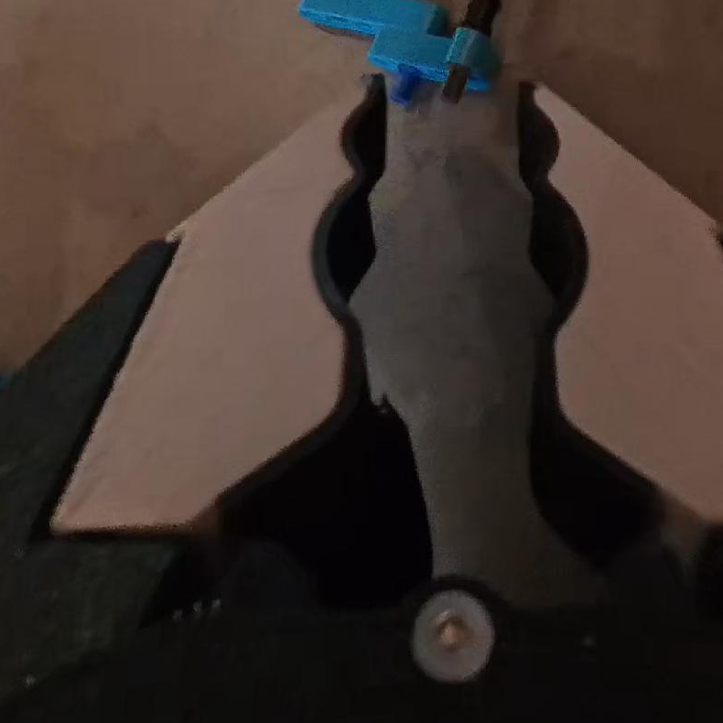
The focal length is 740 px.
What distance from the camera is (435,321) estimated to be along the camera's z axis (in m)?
0.158

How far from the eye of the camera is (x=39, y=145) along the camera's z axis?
0.216 metres

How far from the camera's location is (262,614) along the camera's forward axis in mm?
61

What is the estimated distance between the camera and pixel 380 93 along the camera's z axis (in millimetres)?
123

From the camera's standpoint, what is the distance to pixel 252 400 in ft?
0.258

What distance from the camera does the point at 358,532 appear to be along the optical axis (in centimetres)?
16.4

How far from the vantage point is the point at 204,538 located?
71 mm
